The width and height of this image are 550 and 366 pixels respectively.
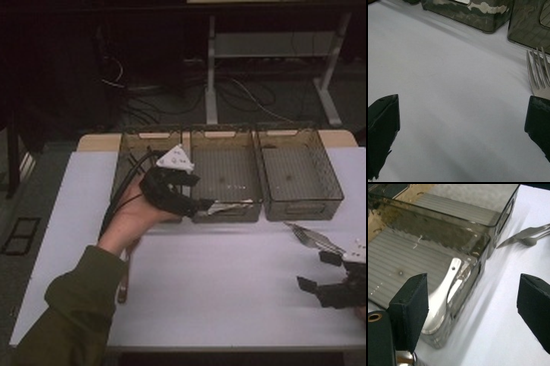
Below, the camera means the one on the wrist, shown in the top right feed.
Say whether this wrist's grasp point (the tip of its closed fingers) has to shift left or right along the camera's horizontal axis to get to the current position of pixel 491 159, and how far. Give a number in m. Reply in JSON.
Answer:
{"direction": "right", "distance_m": 0.025}

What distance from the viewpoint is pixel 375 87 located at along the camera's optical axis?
0.591 feet

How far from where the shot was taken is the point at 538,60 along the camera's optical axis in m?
0.189

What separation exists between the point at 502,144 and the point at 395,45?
19.1cm

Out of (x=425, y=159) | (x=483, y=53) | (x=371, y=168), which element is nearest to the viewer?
(x=371, y=168)

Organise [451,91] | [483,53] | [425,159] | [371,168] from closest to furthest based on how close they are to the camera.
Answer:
[371,168], [425,159], [451,91], [483,53]

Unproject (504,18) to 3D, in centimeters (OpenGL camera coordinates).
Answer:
(6.1, 9.9, -23.1)

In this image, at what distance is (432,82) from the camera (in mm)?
180

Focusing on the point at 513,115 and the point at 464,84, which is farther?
the point at 464,84

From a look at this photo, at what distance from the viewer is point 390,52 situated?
0.719 ft

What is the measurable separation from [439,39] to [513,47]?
9.9 centimetres

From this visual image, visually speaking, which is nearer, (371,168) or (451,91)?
(371,168)

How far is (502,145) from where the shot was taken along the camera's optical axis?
0.133 metres

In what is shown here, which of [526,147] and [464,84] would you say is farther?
[464,84]

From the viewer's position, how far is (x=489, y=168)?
0.123 meters

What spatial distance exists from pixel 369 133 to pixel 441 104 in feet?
0.337

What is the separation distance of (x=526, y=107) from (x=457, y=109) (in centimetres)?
6.2

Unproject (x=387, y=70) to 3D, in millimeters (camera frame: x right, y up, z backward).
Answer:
(-88, 25, -196)

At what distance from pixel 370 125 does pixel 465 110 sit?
10.3cm

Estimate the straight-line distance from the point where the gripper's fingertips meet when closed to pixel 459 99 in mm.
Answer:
50

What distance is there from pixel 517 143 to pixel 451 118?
0.188ft

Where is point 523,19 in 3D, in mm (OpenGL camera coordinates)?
(70, 78, -185)

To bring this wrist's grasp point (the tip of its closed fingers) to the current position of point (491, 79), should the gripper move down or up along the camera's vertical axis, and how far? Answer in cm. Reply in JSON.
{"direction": "up", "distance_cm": 1.9}

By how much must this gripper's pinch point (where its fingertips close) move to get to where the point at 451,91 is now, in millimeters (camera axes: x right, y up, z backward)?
(-8, 6, -58)

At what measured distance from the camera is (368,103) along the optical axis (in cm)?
16.6

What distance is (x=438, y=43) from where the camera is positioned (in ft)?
0.735

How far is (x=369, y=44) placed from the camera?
236 millimetres
